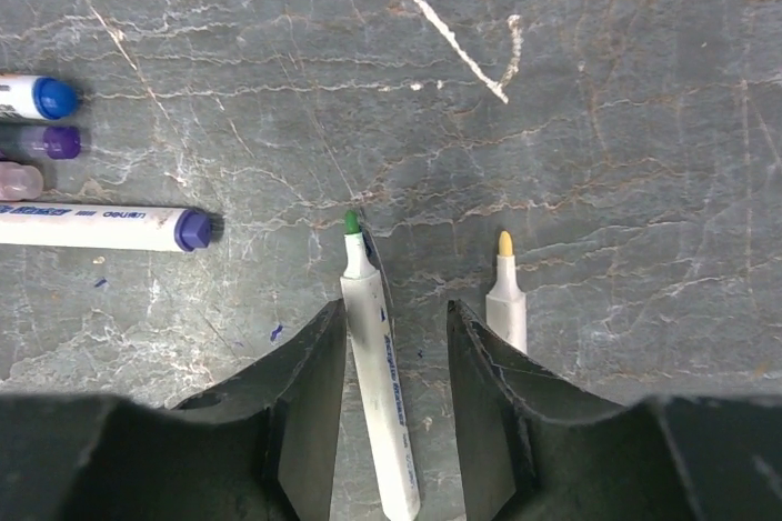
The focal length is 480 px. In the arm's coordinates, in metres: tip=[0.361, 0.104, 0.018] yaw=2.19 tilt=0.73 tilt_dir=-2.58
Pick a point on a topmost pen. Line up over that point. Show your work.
Topmost pen: at (3, 96)
Going straight down, the gripper lands at: (396, 303)
Error right in the picture ≈ -0.108 m
Error up in the picture ≈ 0.064 m
Picture right, in the arm's axes = (cos(yaw), sin(yaw)) = (cos(2.19), sin(2.19)) = (-0.580, 0.814)
Picture up, in the arm's axes = (-sin(yaw), cos(yaw)) = (-0.814, -0.580)
Move = error right · picture right + error up · picture up = -0.108 · (-0.580, 0.814) + 0.064 · (-0.814, -0.580) = (0.011, -0.125) m
Goal = tip + move = (0.361, 0.104) + (0.011, -0.125) = (0.372, -0.021) m
Distance to move = √(0.011² + (-0.125)²) = 0.125 m
Lined up before the move (within 0.02 m)? 0.125 ≥ 0.02, so no
